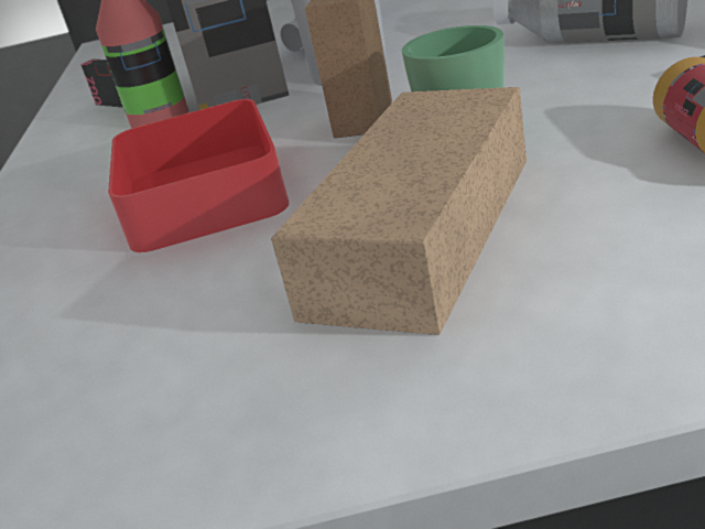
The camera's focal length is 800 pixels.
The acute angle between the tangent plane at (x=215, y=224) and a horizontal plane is 90°.
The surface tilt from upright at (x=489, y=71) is 4°.
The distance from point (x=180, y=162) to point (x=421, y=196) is 298mm.
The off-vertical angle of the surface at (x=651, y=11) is 4°.
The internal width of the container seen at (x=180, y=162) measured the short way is 106mm.
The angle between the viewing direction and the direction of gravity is 60°.
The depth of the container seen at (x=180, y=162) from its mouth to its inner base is 39mm.
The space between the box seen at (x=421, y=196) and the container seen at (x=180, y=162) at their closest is 67mm.
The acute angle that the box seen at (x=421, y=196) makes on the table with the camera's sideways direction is 67°.
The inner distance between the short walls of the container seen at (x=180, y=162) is 130mm.
